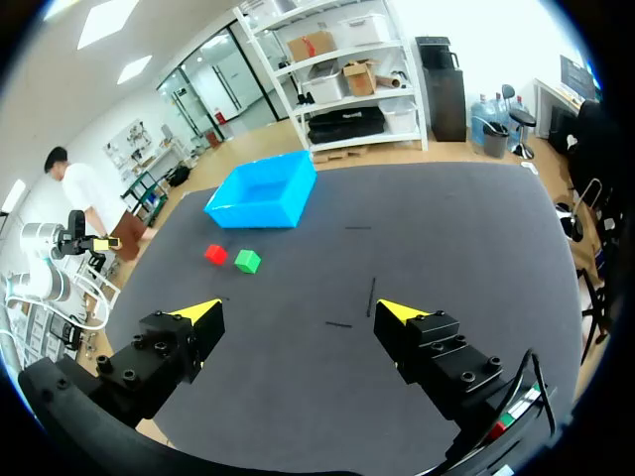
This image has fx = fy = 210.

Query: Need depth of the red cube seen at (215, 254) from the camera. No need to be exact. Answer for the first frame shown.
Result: 0.4 m
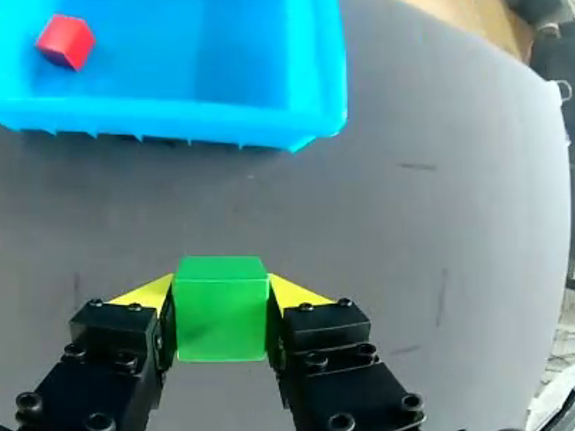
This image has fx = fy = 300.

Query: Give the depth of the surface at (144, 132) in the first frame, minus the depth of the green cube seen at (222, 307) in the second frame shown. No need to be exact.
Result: 3.2 m
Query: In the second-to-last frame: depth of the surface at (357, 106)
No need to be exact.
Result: 1.8 m
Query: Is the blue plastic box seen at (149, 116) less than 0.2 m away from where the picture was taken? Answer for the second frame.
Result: Yes
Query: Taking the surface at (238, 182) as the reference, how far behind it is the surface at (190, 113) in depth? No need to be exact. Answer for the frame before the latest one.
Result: 3.0 m
